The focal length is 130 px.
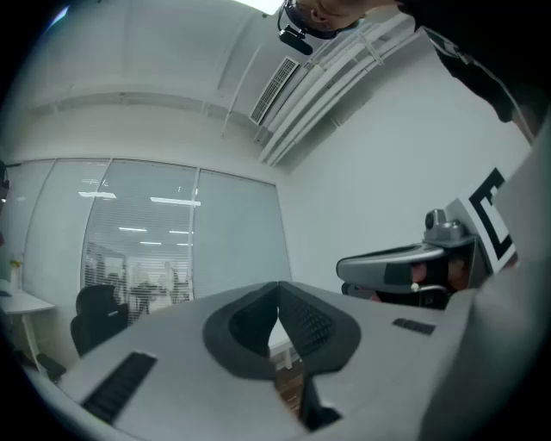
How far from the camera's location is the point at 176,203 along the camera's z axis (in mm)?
1092

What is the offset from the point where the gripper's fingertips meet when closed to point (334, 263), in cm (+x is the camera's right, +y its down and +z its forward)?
(58.5, 39.1, 110.8)

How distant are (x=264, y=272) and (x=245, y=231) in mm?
485

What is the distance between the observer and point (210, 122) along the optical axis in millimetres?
1752

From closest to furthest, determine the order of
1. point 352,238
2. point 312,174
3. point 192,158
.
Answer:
point 352,238
point 192,158
point 312,174

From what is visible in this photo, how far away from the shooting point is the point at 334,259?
1.230 m

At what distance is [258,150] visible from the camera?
208.7cm

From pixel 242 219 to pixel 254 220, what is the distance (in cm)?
14.5

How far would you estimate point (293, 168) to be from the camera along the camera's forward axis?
6.923ft

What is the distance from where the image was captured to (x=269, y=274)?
1.308 metres

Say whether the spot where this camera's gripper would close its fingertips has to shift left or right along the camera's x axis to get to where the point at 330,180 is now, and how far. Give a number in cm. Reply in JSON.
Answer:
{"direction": "right", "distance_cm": 64.5}

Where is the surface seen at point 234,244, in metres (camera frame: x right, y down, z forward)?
(-0.419, 0.249, 1.263)

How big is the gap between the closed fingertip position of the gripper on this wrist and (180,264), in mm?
1204

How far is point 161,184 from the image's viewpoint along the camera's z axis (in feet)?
3.482

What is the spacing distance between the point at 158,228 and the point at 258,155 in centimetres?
176.5

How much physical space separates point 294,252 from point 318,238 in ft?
1.180

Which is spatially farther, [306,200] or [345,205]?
[306,200]

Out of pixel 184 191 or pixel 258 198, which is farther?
pixel 258 198

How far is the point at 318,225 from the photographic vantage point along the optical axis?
1475 mm

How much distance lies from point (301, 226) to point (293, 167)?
3.551ft

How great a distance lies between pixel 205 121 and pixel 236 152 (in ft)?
2.826

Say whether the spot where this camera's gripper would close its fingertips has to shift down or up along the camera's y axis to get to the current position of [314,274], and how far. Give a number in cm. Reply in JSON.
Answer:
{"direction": "down", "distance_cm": 55.8}

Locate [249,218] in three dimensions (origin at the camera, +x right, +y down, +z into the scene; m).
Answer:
(-0.309, -0.014, 1.471)

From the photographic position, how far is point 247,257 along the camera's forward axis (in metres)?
1.274

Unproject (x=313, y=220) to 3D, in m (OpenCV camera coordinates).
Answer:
(0.461, 0.006, 1.551)

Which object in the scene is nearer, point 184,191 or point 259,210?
point 184,191

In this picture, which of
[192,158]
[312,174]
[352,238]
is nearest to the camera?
[352,238]
